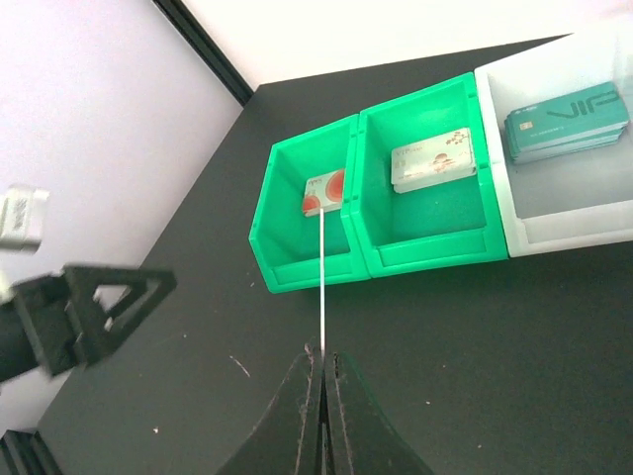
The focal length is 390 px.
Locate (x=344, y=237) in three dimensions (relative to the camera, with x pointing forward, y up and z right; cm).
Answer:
(45.0, 0.1, 3.7)

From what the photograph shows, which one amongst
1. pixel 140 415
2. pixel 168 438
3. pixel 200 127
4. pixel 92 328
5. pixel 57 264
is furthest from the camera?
pixel 200 127

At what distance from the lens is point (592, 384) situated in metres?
0.264

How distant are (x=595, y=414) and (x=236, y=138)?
2.139 feet

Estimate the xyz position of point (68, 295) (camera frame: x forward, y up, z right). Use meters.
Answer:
(0.251, -0.037, -0.159)

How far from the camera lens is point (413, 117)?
41.9 centimetres

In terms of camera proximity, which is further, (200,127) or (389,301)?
(200,127)

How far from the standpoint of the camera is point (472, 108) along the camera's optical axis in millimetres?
347

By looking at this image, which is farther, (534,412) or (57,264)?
(57,264)

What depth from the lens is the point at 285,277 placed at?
1.355 feet

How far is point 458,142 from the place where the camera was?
41.3cm

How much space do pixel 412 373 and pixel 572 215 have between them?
177 mm

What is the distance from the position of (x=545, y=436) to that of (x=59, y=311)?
13.18 inches

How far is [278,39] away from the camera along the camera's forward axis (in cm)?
66.5

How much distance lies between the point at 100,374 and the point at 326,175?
0.436 m

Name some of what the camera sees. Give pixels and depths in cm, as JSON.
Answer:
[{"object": "white card", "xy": [433, 158], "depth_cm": 41.8}, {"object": "white bin", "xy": [564, 233], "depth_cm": 29.0}]

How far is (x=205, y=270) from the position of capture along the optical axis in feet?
1.835

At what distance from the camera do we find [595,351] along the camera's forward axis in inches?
10.72
